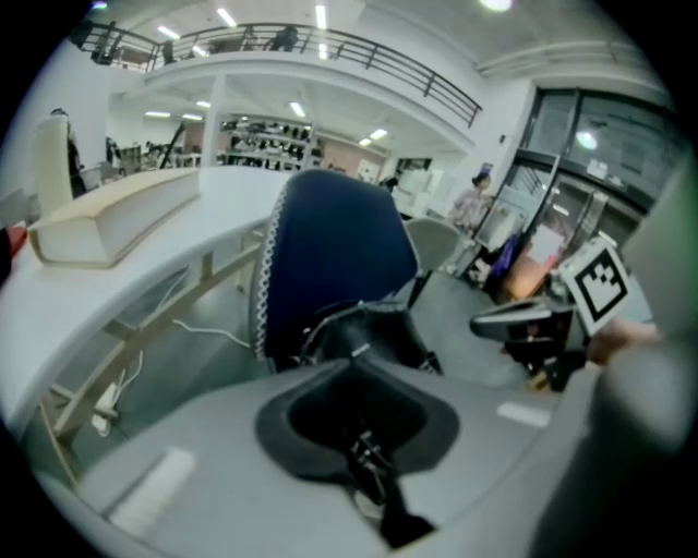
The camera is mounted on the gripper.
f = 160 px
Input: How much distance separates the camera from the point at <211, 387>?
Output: About 51.4 cm.
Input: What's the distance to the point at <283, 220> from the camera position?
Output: The depth is 18.6 cm.
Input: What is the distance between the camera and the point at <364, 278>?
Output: It's roughly 32.8 cm from the lens.
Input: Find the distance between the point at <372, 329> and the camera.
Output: Maybe 28.9 cm.
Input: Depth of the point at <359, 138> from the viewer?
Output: 446.4 cm from the camera.
